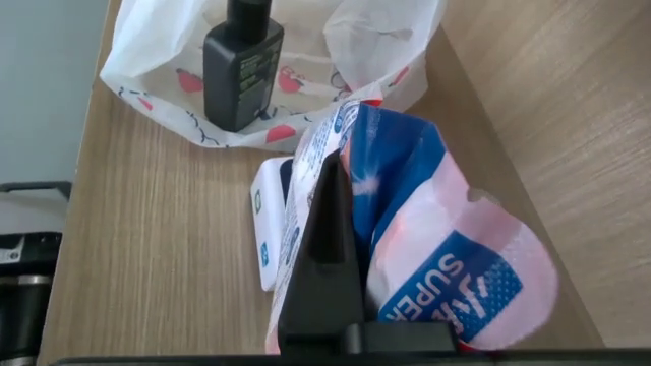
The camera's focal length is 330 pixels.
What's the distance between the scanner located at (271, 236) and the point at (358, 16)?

That's roughly 305 mm.

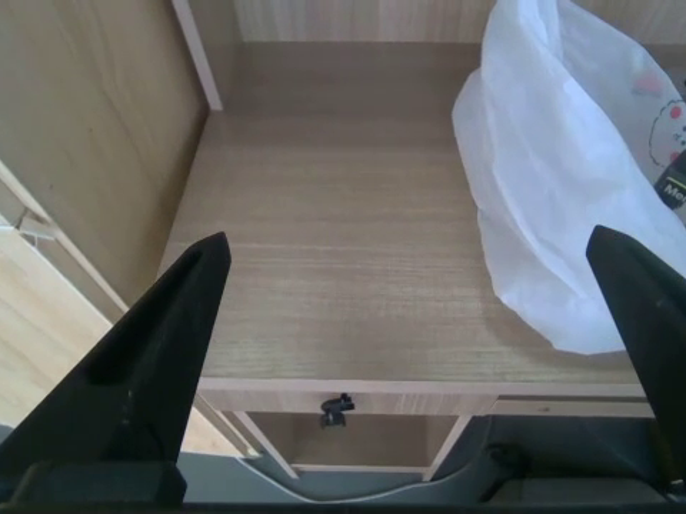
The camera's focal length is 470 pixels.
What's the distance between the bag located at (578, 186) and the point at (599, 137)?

That's roughly 36 mm.

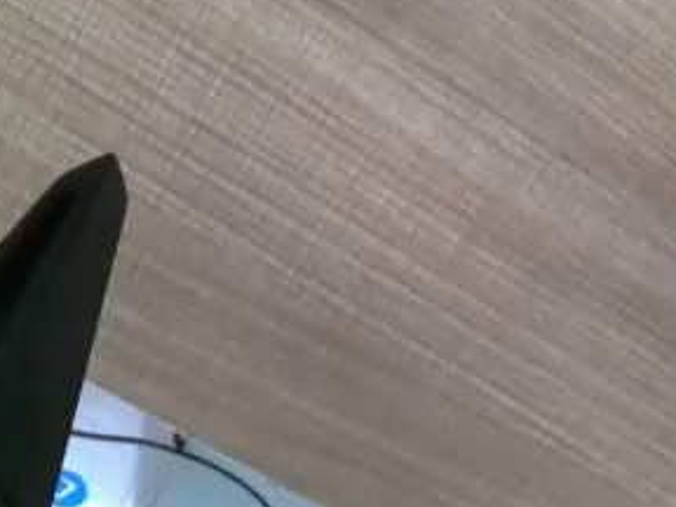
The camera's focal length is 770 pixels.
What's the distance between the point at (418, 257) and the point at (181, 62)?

That's roughly 87 mm.

